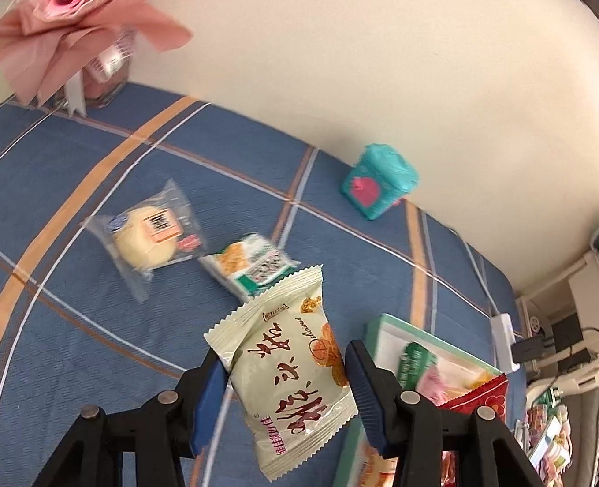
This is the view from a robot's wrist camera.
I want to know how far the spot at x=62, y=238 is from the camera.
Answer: 18.8 centimetres
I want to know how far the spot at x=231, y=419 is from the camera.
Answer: 17.9 centimetres
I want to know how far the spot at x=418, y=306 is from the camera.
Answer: 33.4 centimetres
